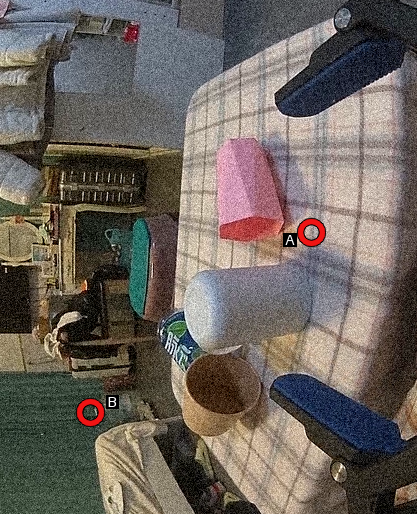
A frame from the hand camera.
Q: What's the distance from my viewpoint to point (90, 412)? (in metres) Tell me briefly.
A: Measured from the camera, point (90, 412) is 3.296 meters away.
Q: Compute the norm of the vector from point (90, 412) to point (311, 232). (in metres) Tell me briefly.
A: Point (90, 412) and point (311, 232) are 3.914 meters apart.
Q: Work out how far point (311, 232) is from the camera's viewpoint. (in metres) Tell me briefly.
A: Point (311, 232) sits 0.275 meters from the camera.
